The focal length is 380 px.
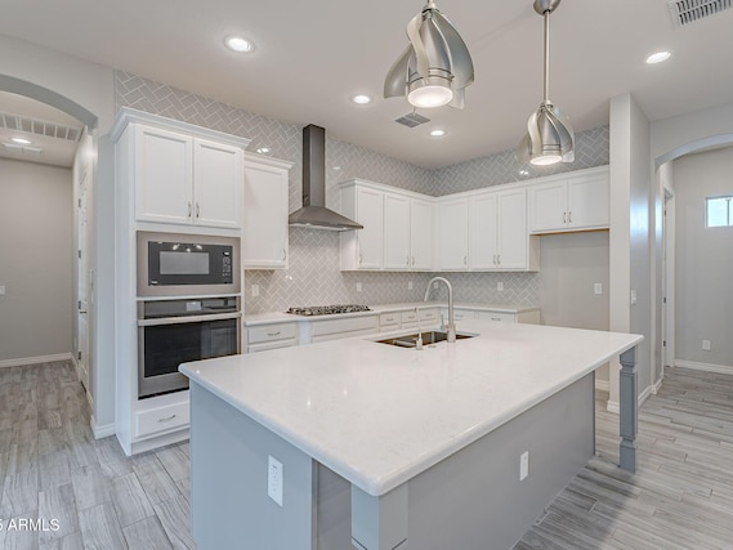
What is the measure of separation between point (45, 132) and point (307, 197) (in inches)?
117

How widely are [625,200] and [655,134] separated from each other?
1145mm

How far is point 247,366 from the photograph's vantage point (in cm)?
169

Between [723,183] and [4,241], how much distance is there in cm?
951

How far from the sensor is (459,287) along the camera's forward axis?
18.4 ft

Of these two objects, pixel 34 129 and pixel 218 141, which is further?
pixel 34 129

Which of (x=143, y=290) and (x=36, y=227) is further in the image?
(x=36, y=227)

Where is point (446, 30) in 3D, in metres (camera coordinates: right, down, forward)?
(0.29, -0.89, 1.38)

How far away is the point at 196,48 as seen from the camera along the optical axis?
9.04 ft

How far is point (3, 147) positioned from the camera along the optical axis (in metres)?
4.92

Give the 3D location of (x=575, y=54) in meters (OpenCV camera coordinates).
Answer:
(1.55, -1.63, 2.78)

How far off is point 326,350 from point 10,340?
228 inches

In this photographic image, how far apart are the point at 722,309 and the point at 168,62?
6.67 m

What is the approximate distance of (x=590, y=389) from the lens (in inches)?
103

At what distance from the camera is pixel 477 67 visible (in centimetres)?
299

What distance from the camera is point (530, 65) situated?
9.59 ft

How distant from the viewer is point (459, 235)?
518 centimetres

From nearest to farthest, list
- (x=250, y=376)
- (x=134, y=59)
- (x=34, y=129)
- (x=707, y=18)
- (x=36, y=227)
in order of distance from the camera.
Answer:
1. (x=250, y=376)
2. (x=707, y=18)
3. (x=134, y=59)
4. (x=34, y=129)
5. (x=36, y=227)

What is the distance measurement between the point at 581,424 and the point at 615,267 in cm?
168

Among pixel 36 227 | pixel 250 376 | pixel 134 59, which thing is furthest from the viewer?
pixel 36 227

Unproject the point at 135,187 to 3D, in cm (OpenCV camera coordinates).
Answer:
(-162, -62, 275)

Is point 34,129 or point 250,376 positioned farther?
point 34,129

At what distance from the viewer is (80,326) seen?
4690 mm
